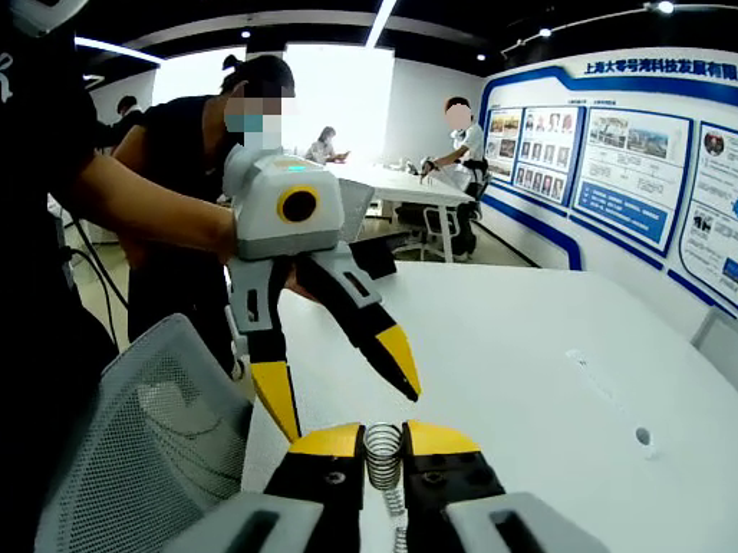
**How far off is the spot at pixel (484,253) from whoever took this picture, in centimeters? Just the number.**
334.8

**Estimate how far from the lens the spot at pixel (496,229) is. (Unit: centimeters) Just the number.**
387.8

**If I'm looking through this camera, how far away is the spot at pixel (389,471), in centimeters? Just the number.**
10.4

**Is the separation between the spot at pixel (330,332) and the camera under 20 cm? Answer yes or no.**
No.

